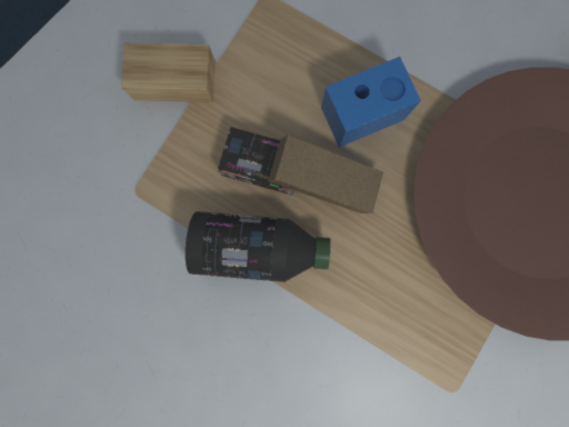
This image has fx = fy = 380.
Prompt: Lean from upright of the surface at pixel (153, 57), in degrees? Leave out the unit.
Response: 90

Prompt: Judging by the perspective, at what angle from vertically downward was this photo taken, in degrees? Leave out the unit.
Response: 6

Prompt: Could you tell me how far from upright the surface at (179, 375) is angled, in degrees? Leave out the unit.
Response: 90

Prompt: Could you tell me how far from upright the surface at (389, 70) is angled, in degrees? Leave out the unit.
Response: 89

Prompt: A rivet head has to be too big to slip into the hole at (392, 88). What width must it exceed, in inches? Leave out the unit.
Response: 1

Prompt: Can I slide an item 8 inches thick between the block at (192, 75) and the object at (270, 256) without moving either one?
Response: Nope.

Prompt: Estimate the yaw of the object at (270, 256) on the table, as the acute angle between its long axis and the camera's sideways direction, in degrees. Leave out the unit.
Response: 5

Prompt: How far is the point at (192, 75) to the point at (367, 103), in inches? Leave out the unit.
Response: 7

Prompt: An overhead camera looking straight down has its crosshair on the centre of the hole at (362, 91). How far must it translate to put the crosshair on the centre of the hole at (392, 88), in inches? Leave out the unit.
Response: 1

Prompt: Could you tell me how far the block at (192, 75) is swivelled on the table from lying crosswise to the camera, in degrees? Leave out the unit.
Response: 2

